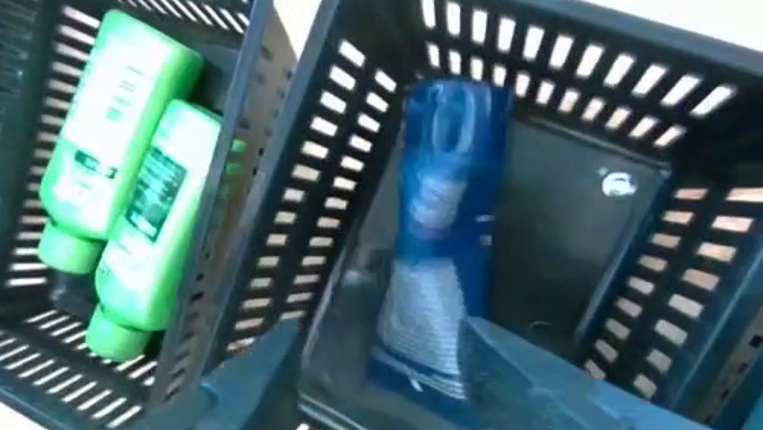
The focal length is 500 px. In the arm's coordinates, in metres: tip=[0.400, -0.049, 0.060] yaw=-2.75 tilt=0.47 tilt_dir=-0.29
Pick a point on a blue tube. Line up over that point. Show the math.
Blue tube: pixel (434, 232)
Going straight down, the gripper lands at: (431, 317)
Gap right in the picture ≈ 0.002 m
Gap up in the picture ≈ 0.025 m
Picture right, in the arm's axes = (cos(yaw), sin(yaw)) = (cos(-2.75), sin(-2.75)) = (-0.924, -0.382)
Picture up, in the arm's axes = (-sin(yaw), cos(yaw)) = (0.382, -0.924)
Move = gap right · picture right + gap up · picture up = 0.002 · (-0.924, -0.382) + 0.025 · (0.382, -0.924) = (0.008, -0.024) m
New position = tip + move = (0.400, -0.049) + (0.008, -0.024) = (0.408, -0.073) m
Length of the move = √(0.008² + (-0.024)²) = 0.025 m
Lined up before the move (within 0.02 m)? 0.025 ≥ 0.02, so no
